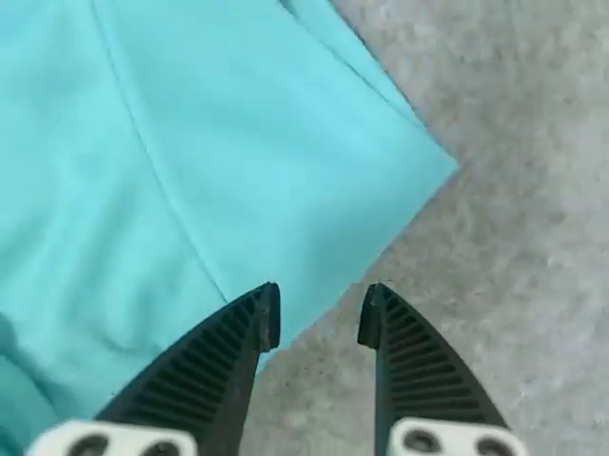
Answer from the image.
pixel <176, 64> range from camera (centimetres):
14
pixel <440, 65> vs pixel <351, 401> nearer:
pixel <440, 65>
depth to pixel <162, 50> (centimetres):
14
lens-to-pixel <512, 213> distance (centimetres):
18
